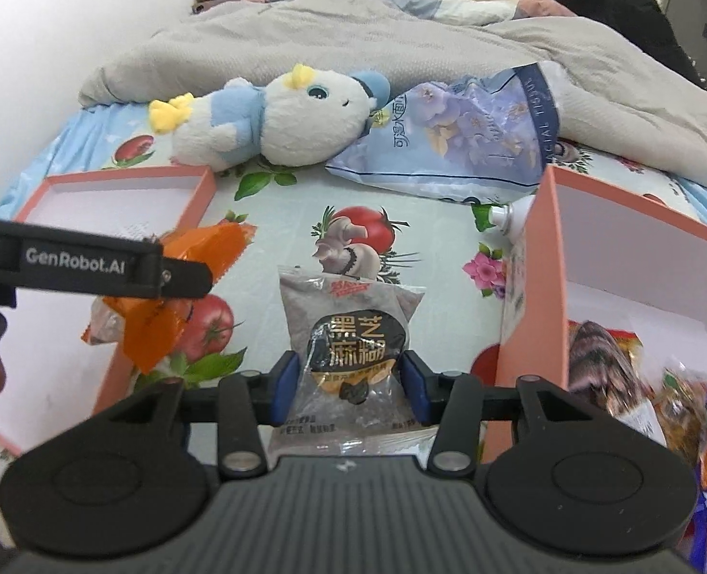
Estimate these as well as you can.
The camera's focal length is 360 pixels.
The difference in camera distance, the tissue pack at (468, 139) minus the deeper pink box at (530, 274), is 4.5 inches.
The photo places pixel (187, 90) at a depth of 18.8 inches.
Going straight from the tissue pack at (468, 139) to the white bottle at (511, 216) covers 3.9 inches.
Between the grey sesame packet at (352, 332) and the plush toy at (289, 120), the one more in the foreground is the grey sesame packet.
The photo places the white bottle at (511, 216) at a depth of 11.5 inches.
